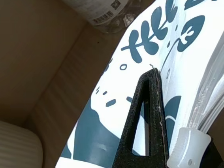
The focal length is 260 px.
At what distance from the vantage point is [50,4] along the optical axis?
1.039 ft

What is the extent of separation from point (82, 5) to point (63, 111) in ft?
0.41

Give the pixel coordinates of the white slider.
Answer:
[188, 152]

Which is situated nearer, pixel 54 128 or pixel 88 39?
pixel 54 128

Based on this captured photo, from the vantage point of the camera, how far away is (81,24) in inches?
13.85

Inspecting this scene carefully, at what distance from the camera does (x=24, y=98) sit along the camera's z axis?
34.6 centimetres

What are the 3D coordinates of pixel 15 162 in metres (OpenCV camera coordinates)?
(-0.097, 0.080, 0.269)

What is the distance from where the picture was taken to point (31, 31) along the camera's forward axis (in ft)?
1.03

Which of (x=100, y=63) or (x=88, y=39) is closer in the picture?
(x=100, y=63)

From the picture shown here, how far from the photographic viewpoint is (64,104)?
0.32 m

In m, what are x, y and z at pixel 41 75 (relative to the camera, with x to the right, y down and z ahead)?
(-0.091, -0.010, 0.345)

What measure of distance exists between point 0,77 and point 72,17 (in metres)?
0.11

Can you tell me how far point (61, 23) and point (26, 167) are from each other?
6.93 inches

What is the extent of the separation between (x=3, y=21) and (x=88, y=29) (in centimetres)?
10.3

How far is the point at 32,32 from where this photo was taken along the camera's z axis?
1.040ft

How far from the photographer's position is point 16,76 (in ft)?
1.07

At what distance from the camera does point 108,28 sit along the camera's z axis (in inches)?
11.80

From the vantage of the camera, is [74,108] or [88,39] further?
[88,39]
